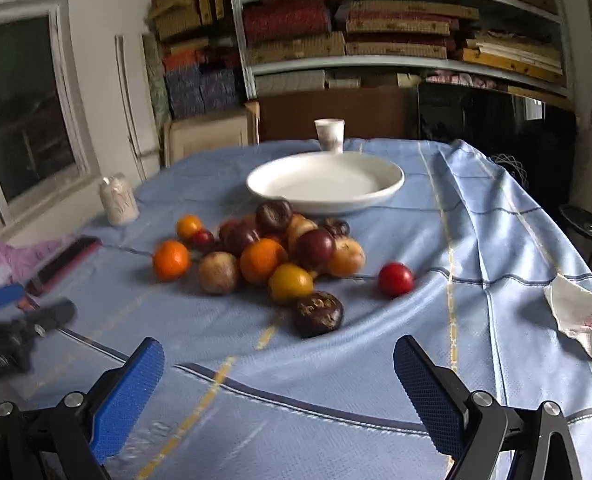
> Could you estimate how far the spot at pixel [305, 33] is from the camera? (in inches) Leave out the unit.
46.4
> How far off is the spot at pixel [497, 340] from whoever took this picture? (in inches) Leave out the unit.
7.2
> Now determine: the spot at pixel [101, 237] or the spot at pixel [475, 110], which is farther from the camera?
spot at pixel [475, 110]
